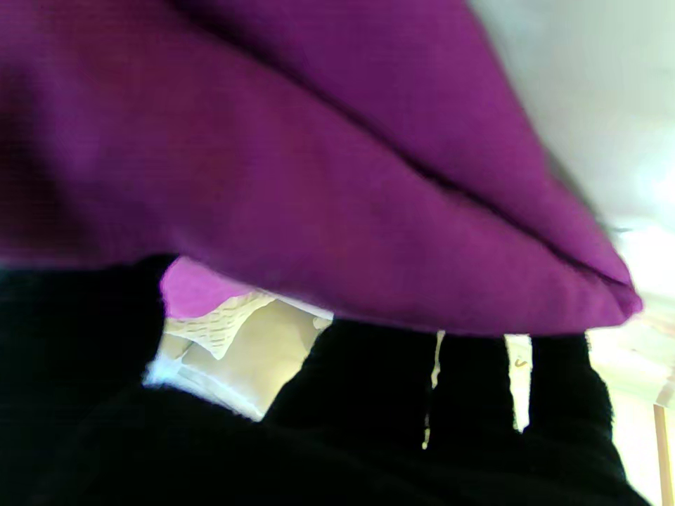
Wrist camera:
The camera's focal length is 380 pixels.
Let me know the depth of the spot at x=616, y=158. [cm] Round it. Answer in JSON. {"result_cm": 6}
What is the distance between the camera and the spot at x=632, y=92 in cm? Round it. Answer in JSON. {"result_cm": 5}
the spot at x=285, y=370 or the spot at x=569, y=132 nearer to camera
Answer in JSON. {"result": "spot at x=569, y=132"}
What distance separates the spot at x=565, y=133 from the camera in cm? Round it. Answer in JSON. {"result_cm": 6}
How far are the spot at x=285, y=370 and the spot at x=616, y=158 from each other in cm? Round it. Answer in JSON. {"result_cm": 76}
